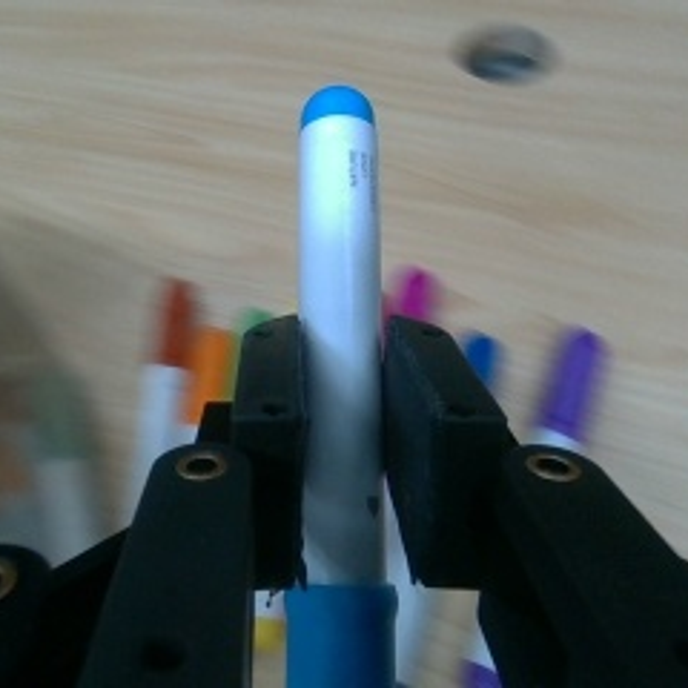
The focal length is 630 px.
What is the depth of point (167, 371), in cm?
25.7
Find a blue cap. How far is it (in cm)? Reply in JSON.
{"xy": [336, 98], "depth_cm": 11.2}
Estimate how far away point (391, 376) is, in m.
0.094
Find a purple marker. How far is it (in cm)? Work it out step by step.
Position in the image: (574, 379)
Edges: (549, 383), (593, 394)
Apparent size = sqrt((593 - 549)^2 + (394 - 383)^2) = 45 px
Real size: about 1.6 cm
Depth = focal length * real size / apparent size = 630 * 1.6 / 45 = 22.4 cm
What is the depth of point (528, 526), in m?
0.062
